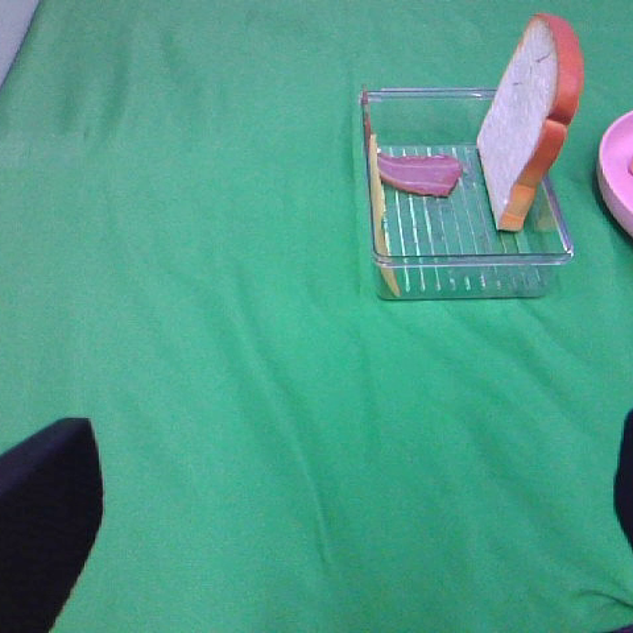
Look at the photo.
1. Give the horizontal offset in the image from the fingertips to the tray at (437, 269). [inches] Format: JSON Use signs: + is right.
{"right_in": 2.3}
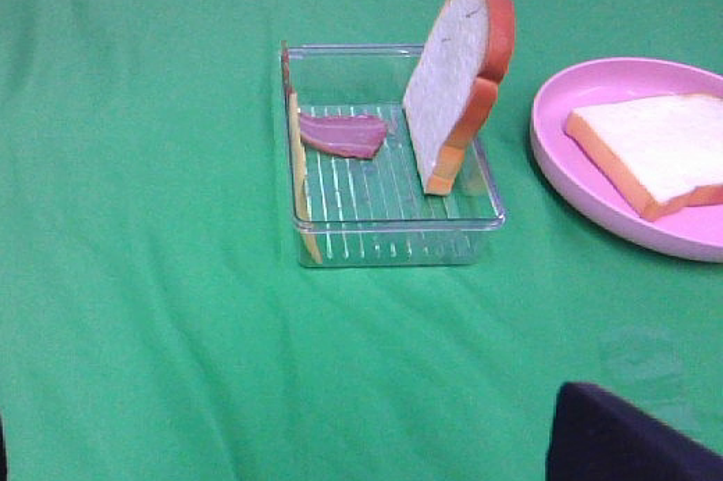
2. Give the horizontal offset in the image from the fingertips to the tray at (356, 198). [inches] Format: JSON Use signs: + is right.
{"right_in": 2.6}
